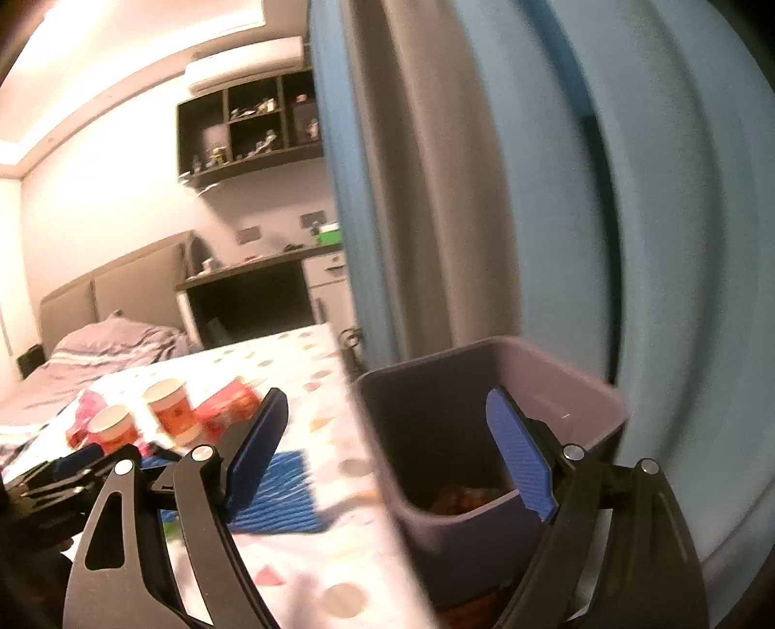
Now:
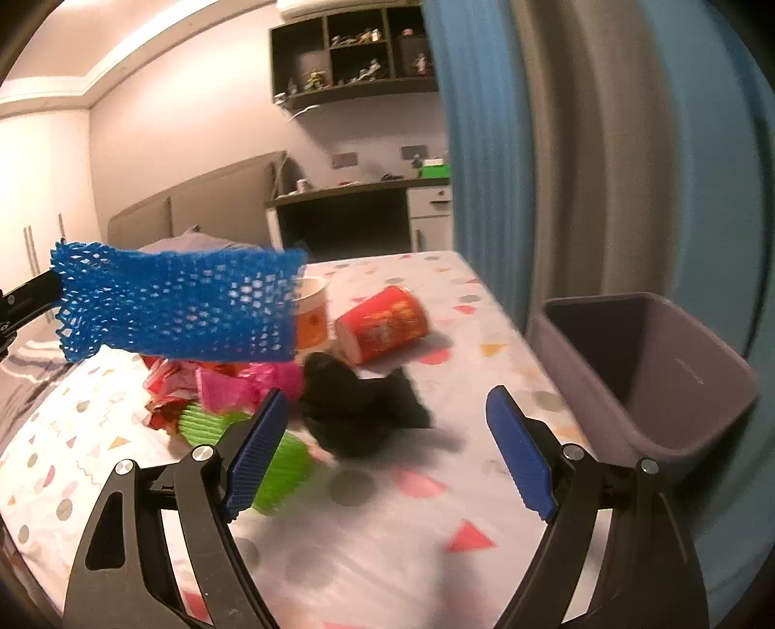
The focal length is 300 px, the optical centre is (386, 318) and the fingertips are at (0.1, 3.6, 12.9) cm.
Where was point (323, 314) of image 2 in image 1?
[186, 406]
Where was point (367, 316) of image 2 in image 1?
[214, 406]
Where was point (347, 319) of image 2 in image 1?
[199, 410]
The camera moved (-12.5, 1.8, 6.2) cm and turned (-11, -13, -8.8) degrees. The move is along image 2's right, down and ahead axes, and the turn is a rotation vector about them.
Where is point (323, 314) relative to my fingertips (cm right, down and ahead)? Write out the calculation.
In image 1: (186, 406)
Lens distortion: too large to triangulate
Depth ≈ 31.6 cm
Right of the camera = (x - centre x) · depth / focal length = (323 - 386) · 31.6 / 300 = -6.6 cm
Down from the camera = (y - centre y) · depth / focal length = (314 - 318) · 31.6 / 300 = -0.4 cm
From the fingertips = (right, down, depth) - fingertips = (-6.6, -0.4, 31.6) - (0.1, 3.6, 12.9) = (-6.7, -4.0, 18.7) cm
Between the fingers? no
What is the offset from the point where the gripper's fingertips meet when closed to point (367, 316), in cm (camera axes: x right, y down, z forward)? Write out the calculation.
In image 1: (214, 406)
Lens distortion: too large to triangulate
Depth ≈ 30.3 cm
Right of the camera = (x - centre x) · depth / focal length = (367 - 386) · 30.3 / 300 = -1.9 cm
Down from the camera = (y - centre y) · depth / focal length = (316 - 318) · 30.3 / 300 = -0.2 cm
From the fingertips = (right, down, depth) - fingertips = (-1.9, -0.2, 30.3) - (0.1, 3.6, 12.9) = (-2.0, -3.8, 17.4) cm
Between the fingers? no
